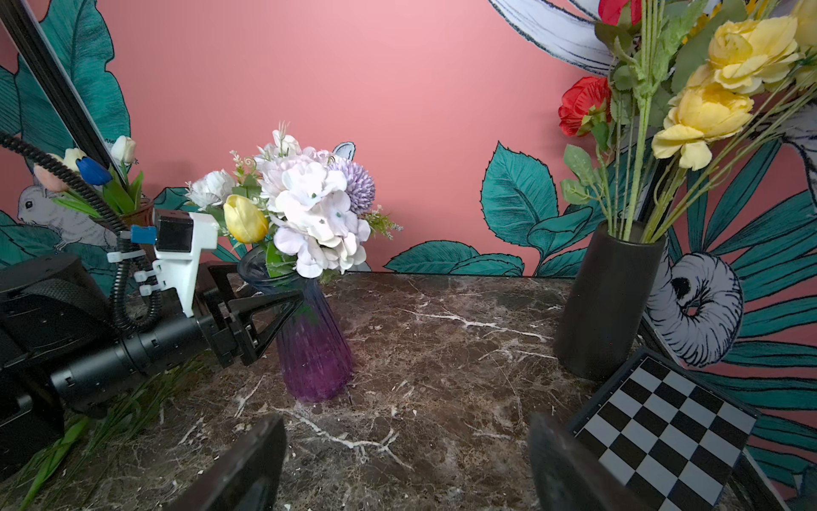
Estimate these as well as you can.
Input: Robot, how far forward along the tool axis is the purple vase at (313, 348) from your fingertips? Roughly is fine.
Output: 23 cm
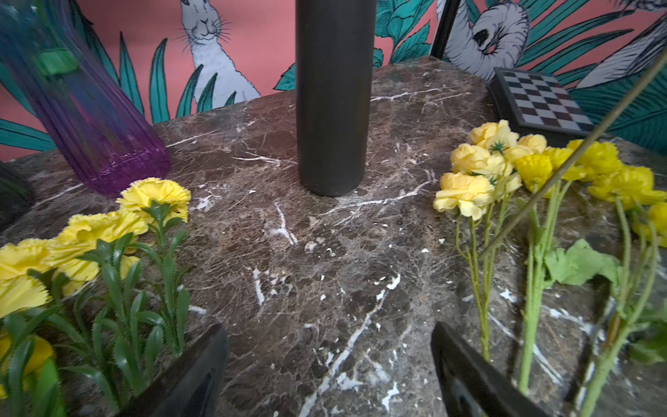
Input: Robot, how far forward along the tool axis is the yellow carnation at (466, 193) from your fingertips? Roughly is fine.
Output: 19 cm
